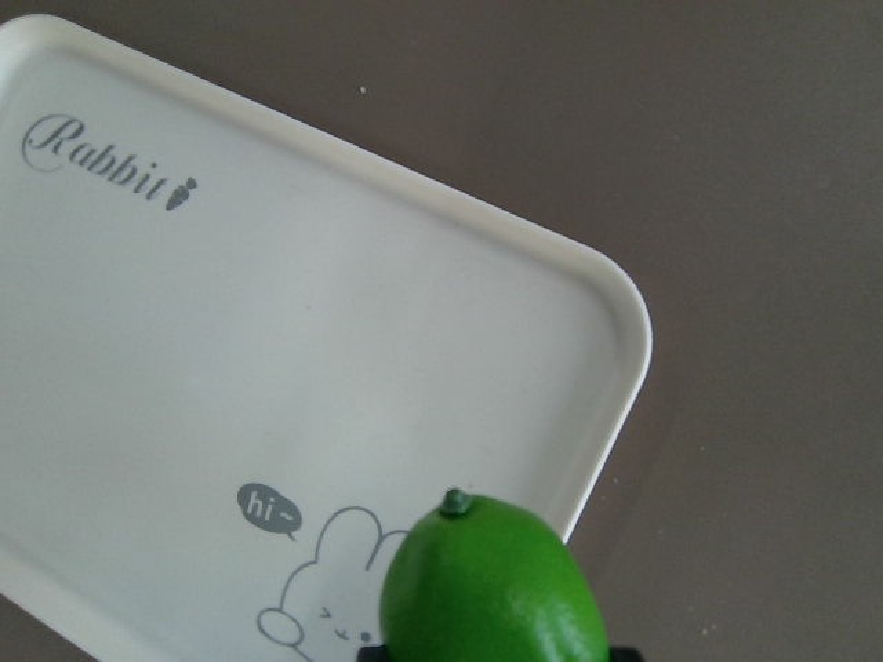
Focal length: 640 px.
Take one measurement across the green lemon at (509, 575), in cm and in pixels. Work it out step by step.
Actual span ≈ 4.5 cm
Edges: (387, 575), (581, 575)
Apparent span = 581 − 387 = 194 px
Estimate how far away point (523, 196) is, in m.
0.239
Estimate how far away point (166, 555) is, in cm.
25.7
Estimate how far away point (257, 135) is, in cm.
26.0
